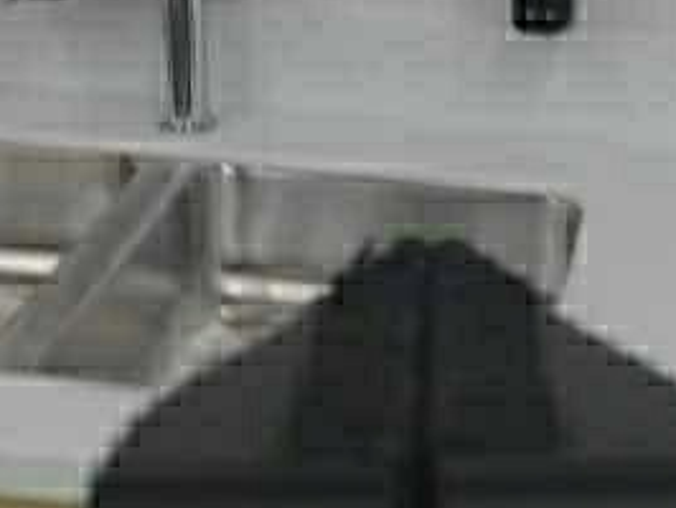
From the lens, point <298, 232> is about 4.5 ft away.
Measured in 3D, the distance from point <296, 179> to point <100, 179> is 0.6 ft.
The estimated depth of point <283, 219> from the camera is 4.5 ft.
